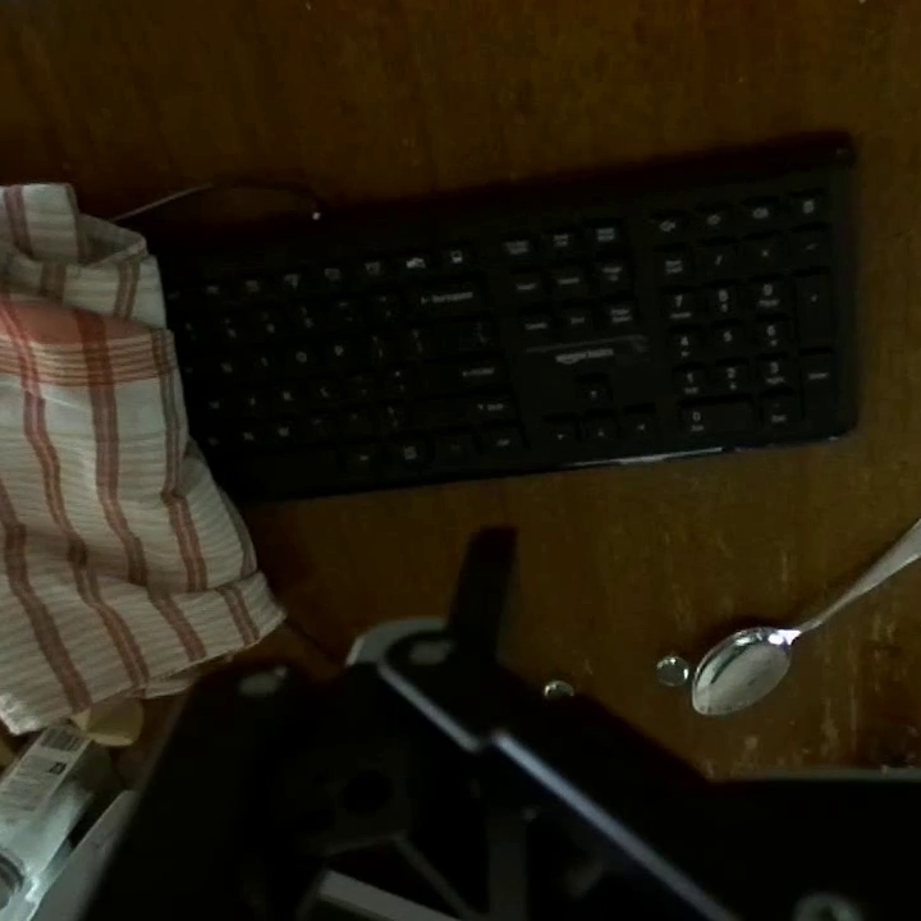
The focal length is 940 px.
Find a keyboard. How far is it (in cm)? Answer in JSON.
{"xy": [573, 321], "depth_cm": 41.4}
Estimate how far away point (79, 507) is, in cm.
43.1
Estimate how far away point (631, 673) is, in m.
0.537
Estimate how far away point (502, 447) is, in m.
0.453
